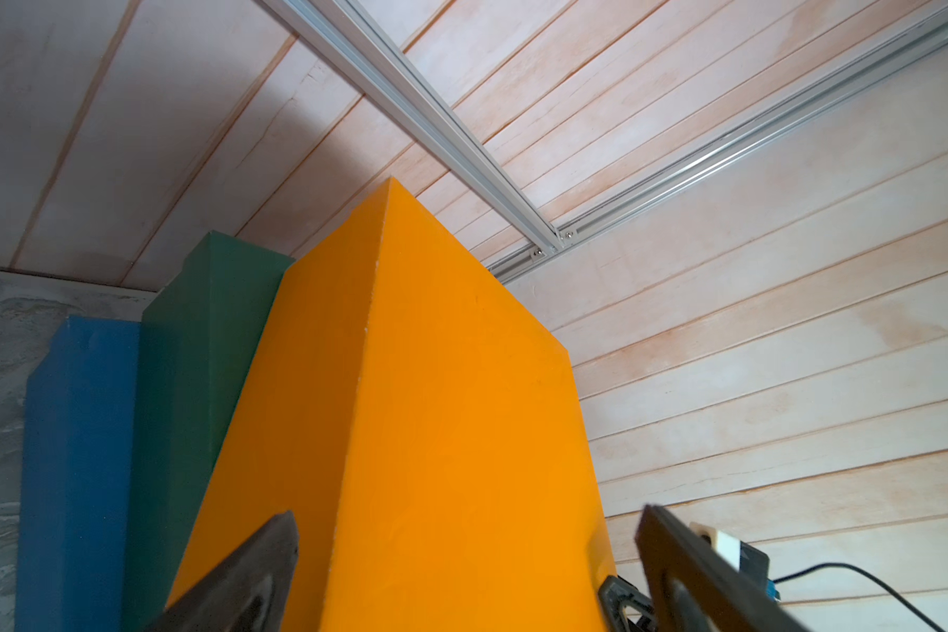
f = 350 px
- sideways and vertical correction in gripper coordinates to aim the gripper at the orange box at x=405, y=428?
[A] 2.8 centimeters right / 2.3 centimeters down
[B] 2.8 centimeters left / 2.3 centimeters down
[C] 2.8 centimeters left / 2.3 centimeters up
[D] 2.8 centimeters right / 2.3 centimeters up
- B
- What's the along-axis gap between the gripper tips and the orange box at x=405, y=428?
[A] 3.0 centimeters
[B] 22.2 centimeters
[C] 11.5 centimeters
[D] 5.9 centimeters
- D
